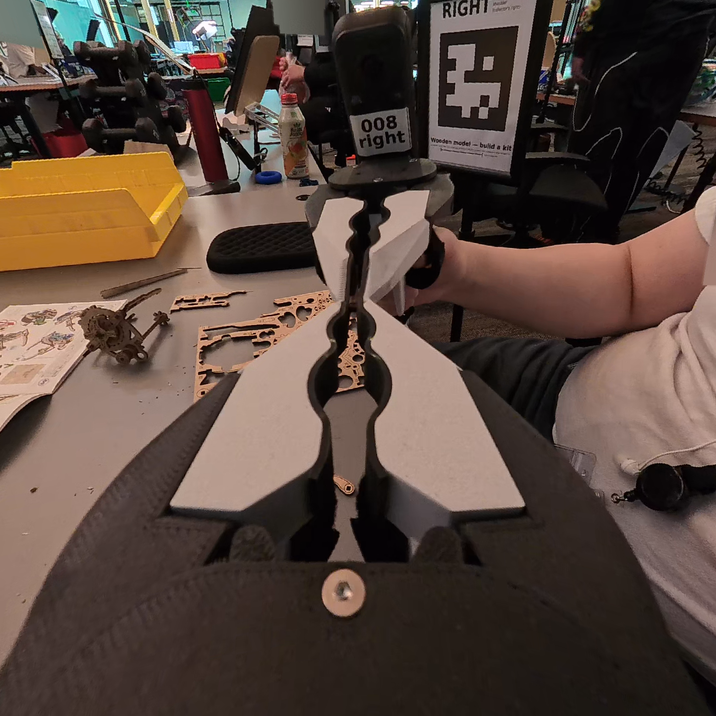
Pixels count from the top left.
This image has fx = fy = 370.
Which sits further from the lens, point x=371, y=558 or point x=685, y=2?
point x=685, y=2
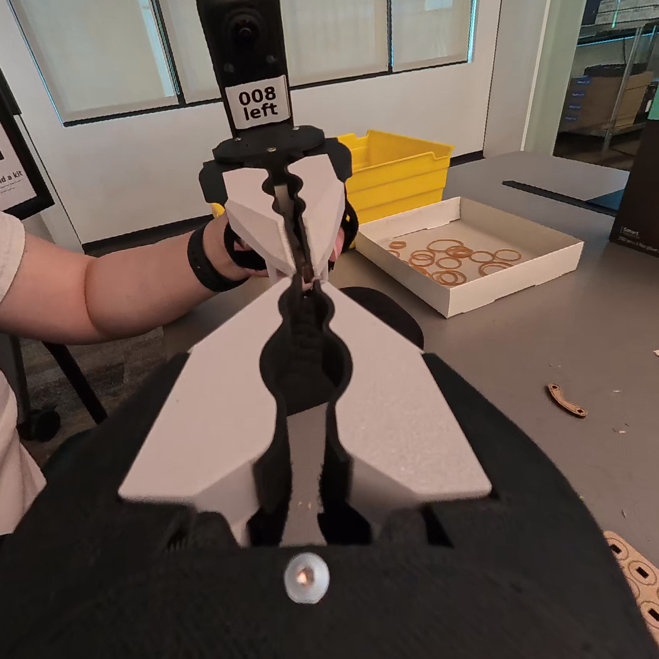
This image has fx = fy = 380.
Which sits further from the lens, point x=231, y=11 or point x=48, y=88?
point x=48, y=88
